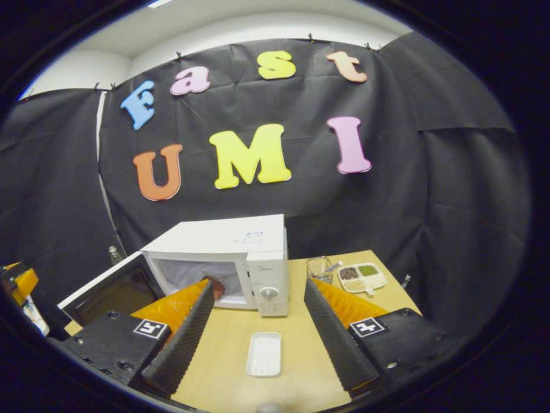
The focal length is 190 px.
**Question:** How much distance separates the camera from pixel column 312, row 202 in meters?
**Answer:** 0.838 meters

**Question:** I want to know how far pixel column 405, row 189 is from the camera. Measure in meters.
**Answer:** 0.763 meters

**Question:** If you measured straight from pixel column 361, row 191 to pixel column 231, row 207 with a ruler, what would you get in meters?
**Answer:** 0.639 meters

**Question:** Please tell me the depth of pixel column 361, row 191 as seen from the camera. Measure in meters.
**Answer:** 0.805 meters

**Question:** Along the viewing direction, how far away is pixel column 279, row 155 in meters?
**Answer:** 0.815 meters

